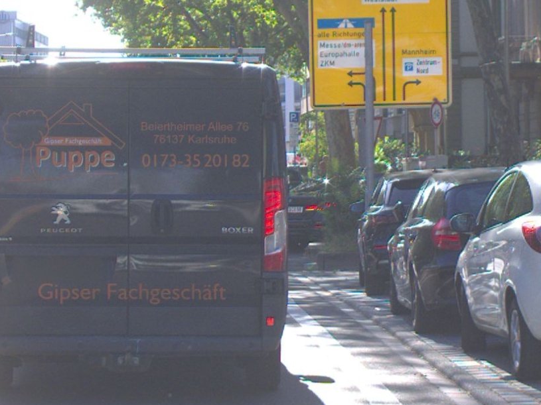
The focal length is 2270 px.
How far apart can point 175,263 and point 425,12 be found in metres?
40.9

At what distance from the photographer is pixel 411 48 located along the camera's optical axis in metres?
54.3

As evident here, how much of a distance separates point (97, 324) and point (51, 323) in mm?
286

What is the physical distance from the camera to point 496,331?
17.6 metres

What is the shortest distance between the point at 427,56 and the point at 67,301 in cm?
4093

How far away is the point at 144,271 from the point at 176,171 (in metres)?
0.64

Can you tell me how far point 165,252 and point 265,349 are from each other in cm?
85

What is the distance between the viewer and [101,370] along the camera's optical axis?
14776 mm

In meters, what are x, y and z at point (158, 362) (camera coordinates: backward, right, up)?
(-13.80, -0.68, -0.97)

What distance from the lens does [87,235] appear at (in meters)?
13.9

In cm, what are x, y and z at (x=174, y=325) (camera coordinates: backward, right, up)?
(-1396, -59, -75)

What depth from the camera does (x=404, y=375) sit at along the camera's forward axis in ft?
53.8

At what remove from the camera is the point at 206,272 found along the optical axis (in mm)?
13916

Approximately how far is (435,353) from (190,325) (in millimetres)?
4642

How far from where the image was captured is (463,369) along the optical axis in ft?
54.7

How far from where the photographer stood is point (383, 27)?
5439 cm

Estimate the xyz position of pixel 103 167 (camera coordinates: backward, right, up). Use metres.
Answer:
(-13.87, -1.02, 0.21)

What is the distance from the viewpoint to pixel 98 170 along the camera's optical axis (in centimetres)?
1388
